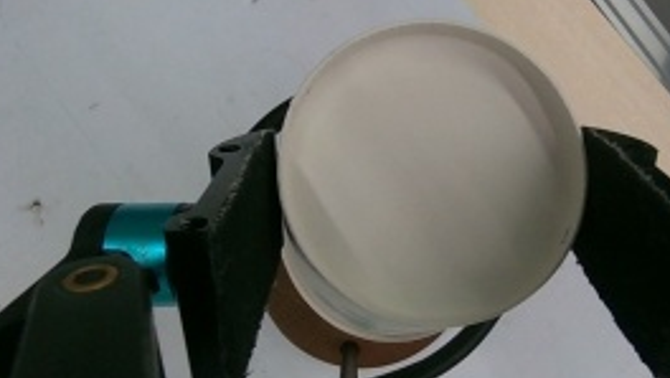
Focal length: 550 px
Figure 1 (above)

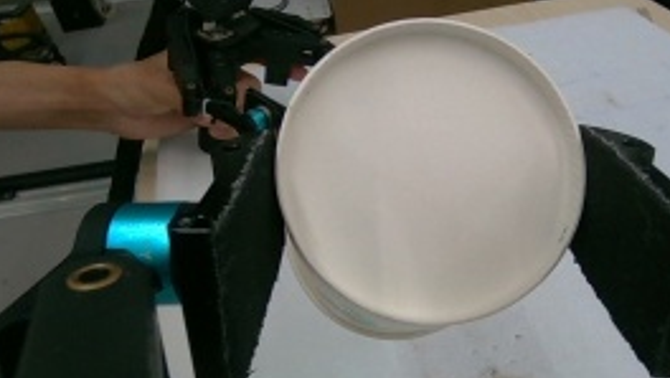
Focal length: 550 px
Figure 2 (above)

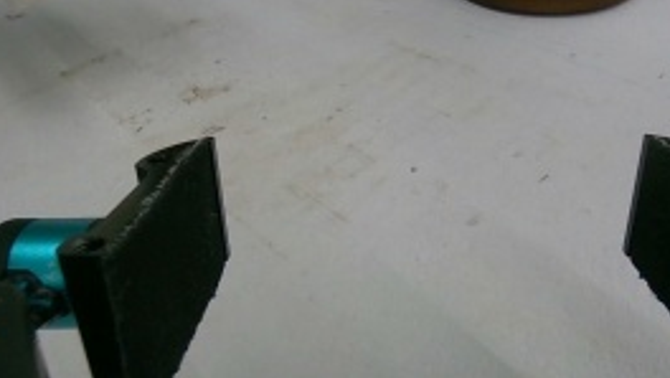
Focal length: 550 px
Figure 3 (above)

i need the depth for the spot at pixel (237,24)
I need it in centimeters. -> Roughly 29.8 cm.
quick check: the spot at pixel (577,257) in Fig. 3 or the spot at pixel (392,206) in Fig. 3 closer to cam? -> The spot at pixel (577,257) in Fig. 3.
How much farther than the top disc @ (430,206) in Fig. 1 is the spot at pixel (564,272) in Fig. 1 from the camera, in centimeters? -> Roughly 18.0 cm.
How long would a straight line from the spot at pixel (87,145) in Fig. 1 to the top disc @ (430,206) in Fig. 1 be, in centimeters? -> Roughly 24.3 cm.
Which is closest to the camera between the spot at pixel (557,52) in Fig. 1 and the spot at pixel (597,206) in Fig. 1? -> The spot at pixel (597,206) in Fig. 1.
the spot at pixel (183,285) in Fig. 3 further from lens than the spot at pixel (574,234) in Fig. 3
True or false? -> False.
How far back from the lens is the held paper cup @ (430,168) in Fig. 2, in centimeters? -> Roughly 10.0 cm.
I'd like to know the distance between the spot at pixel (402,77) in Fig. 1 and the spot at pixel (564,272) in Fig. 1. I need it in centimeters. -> Roughly 21.8 cm.
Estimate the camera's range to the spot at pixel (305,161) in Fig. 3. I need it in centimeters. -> Roughly 20.3 cm.
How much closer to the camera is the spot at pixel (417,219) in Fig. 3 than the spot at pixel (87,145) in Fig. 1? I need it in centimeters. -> 12.0 cm.
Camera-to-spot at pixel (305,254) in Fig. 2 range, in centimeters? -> Roughly 9.8 cm.
